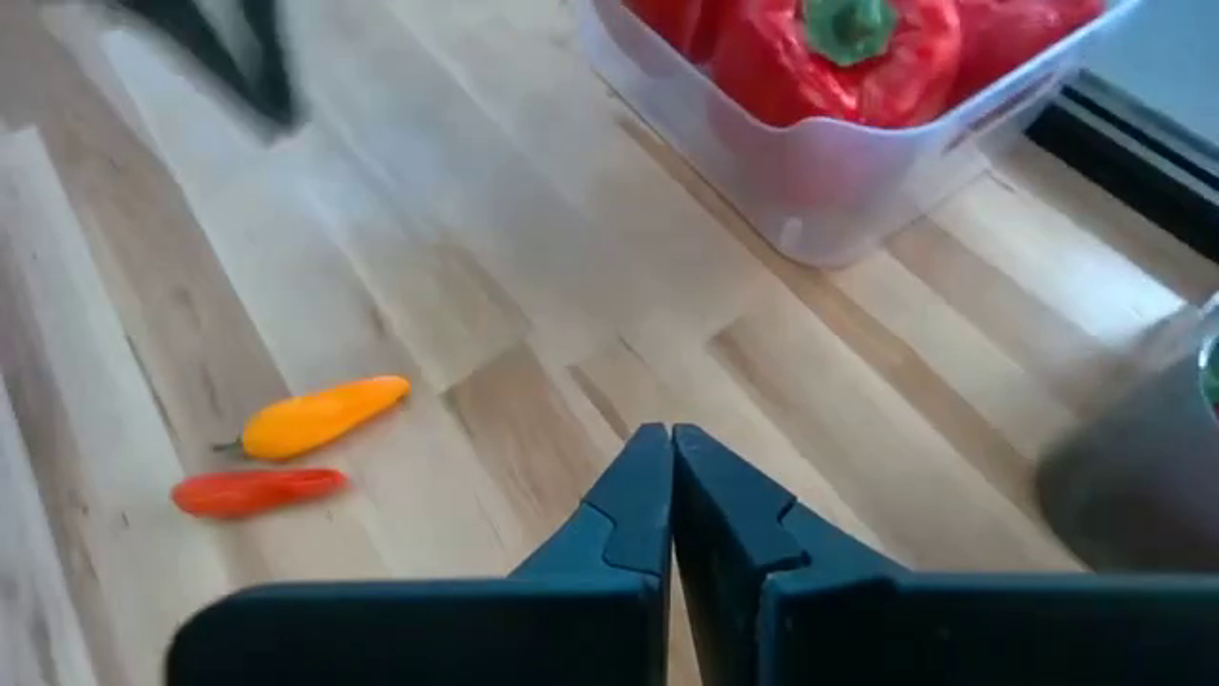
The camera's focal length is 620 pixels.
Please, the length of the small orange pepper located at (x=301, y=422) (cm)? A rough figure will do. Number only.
6

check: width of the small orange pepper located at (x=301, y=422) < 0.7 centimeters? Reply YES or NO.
NO

